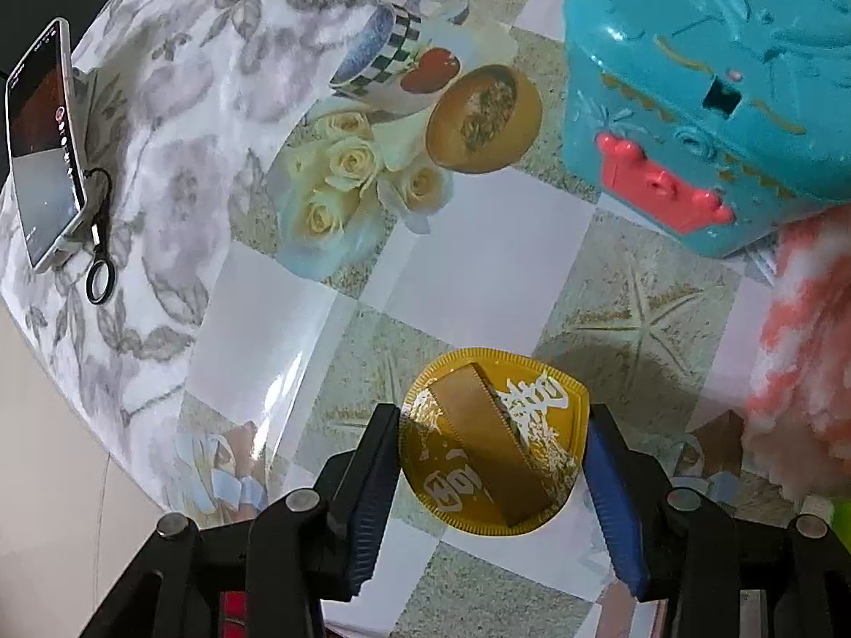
If you spun the picture half a turn, which of the teal pack or the round gold foil packet at column 491, row 423 would sit higher in the frame?
=> the round gold foil packet
Pulled directly away from the camera, would the round gold foil packet at column 491, row 423 lead the way ahead of the teal pack?
=> yes
Moving the round gold foil packet at column 491, row 423 only sideways to close the gap with the teal pack, does it go right or left?
=> right
Counting sideways only, which of the teal pack or the round gold foil packet at column 491, row 423 sits farther from the right side of the frame?
=> the round gold foil packet
Compared with the teal pack, does the round gold foil packet at column 491, row 423 have more room between it and the photo's top edge?
=> yes
Is `depth(the round gold foil packet at column 491, row 423) - depth(the teal pack)` negative or positive?
=> positive
